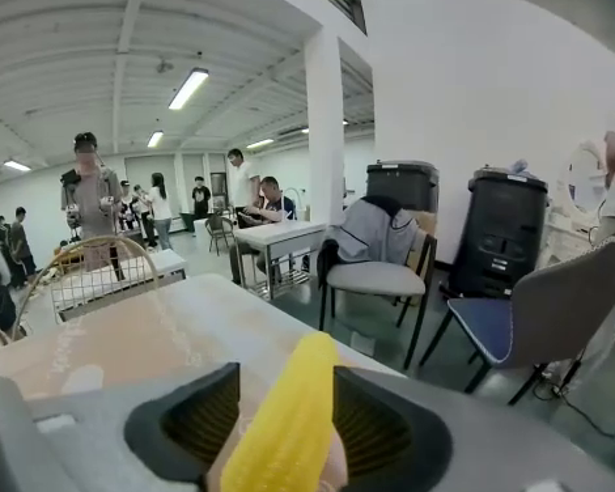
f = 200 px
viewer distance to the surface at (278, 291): 5.6 feet
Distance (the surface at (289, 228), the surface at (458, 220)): 5.6 feet
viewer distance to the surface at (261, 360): 0.6 feet
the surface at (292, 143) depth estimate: 16.9 feet
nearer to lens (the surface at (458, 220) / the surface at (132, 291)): the surface at (132, 291)
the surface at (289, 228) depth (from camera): 5.3 feet
